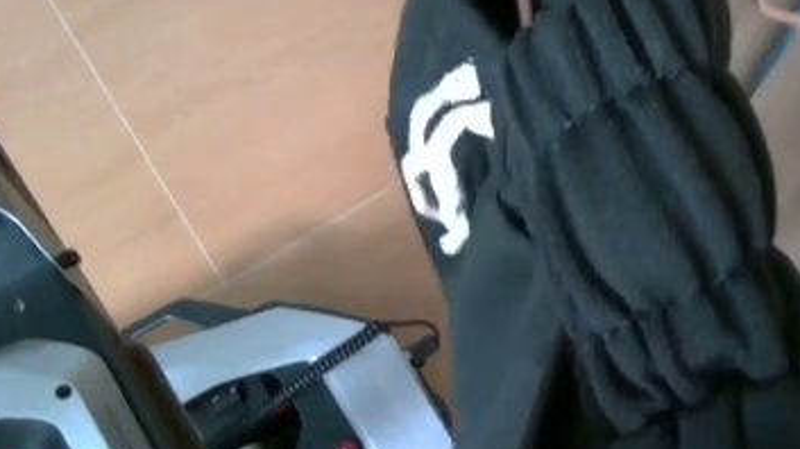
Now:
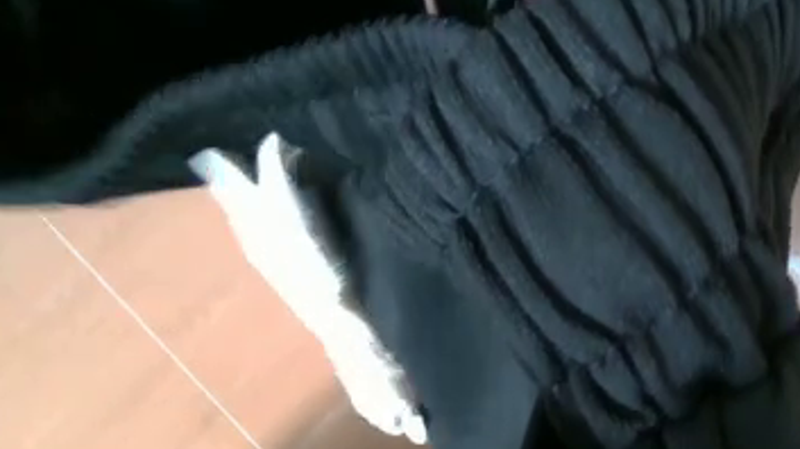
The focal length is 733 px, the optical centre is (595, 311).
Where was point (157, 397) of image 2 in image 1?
[118, 184]
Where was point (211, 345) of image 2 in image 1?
[184, 149]
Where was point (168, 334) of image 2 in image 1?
[143, 126]
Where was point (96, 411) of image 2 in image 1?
[54, 181]
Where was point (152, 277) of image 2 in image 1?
[138, 66]
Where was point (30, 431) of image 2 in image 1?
out of view
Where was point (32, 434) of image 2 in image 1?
out of view
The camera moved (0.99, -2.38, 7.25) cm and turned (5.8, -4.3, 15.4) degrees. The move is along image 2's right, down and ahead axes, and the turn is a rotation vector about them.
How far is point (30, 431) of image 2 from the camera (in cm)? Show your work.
In image 1: out of view, so can't triangulate
Estimated depth ≈ 123.0 cm
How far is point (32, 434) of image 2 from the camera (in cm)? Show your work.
In image 1: out of view, so can't triangulate
Estimated depth ≈ 122.8 cm
